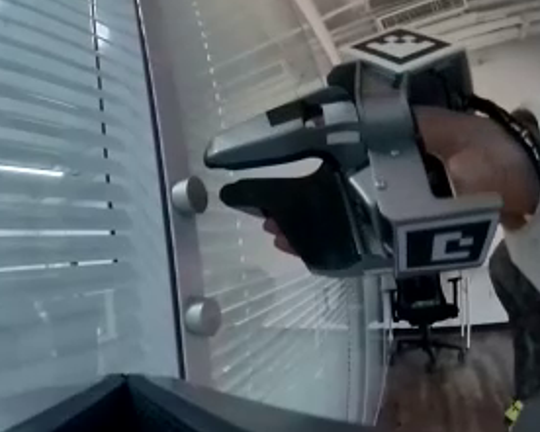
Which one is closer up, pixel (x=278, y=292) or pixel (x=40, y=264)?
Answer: pixel (x=40, y=264)
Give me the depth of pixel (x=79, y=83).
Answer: 17.0 centimeters
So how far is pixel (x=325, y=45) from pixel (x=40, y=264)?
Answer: 228.4 centimeters
